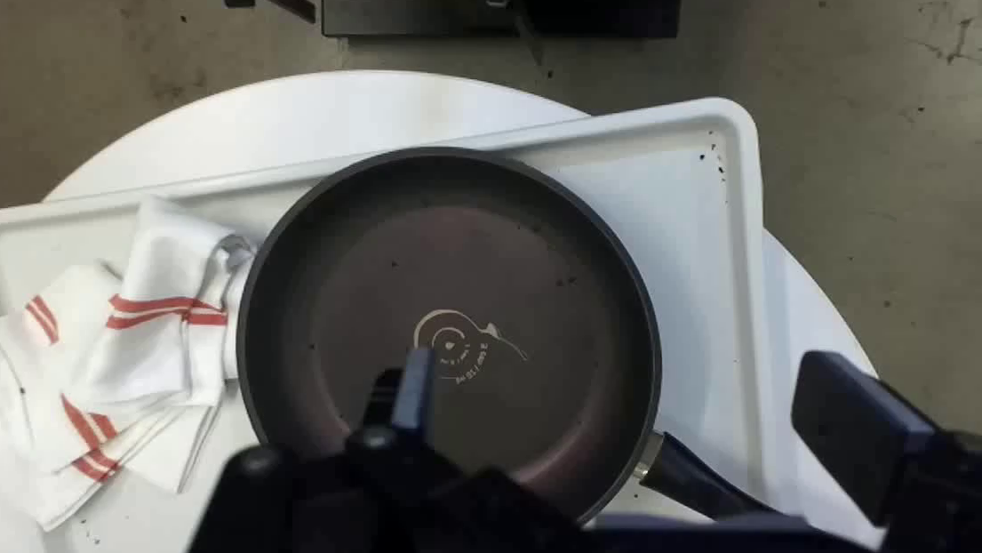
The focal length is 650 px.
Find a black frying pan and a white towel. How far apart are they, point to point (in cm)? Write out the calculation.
Black frying pan: at (442, 252), depth ≈ 50.3 cm
White towel: at (94, 372), depth ≈ 48.4 cm
Offset in the image plane ≈ 27.2 cm
Depth offset = 50.3 - 48.4 = 1.9 cm
Distance = √(offset in the image plane² + depth offset²) = √(27.2² + 1.9²) = 27.3 cm
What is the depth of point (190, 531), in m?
0.60
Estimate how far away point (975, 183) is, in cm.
111.7
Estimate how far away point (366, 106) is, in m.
0.50
